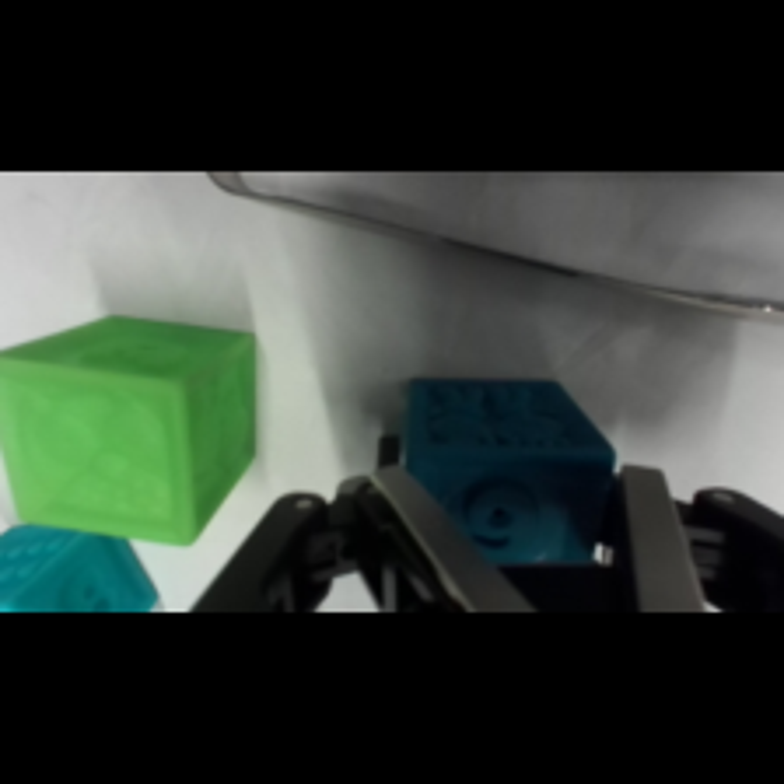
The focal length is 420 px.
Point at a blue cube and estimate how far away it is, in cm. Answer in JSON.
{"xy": [523, 470], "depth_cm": 11.0}
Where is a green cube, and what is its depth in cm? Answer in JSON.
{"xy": [127, 428], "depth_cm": 11.7}
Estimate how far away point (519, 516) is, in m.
0.114
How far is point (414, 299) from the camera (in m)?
0.145
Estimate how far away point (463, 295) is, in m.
0.143
